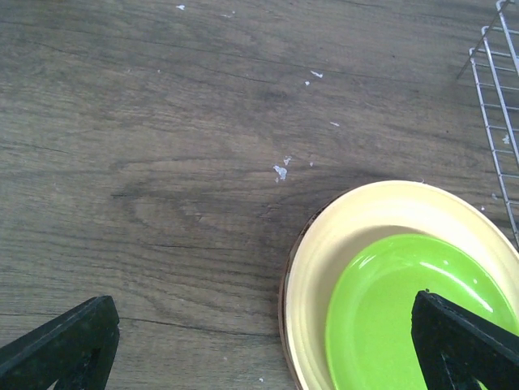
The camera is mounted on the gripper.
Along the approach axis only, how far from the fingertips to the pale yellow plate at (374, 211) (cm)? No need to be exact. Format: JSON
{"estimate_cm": 15}
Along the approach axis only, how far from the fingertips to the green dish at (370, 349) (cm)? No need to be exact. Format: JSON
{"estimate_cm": 8}
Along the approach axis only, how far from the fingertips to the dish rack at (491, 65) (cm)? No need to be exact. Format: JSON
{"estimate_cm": 32}
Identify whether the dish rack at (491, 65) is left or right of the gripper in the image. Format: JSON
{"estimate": "right"}
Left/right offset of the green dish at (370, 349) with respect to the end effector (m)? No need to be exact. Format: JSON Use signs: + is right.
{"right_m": 0.07}
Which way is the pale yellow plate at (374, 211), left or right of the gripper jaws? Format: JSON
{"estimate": "right"}
